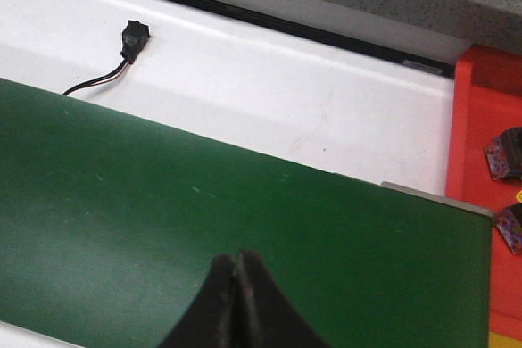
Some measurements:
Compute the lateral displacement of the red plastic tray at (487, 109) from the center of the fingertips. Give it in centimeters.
Right 23.6cm.
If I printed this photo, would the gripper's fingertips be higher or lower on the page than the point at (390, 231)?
Lower.
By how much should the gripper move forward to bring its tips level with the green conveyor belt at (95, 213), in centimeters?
15.5cm.
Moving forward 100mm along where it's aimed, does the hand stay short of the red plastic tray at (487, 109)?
Yes.
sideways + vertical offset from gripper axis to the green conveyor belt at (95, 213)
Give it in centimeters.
Left 9.1cm / down 5.4cm.
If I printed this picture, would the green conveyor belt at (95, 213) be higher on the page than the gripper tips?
Yes.
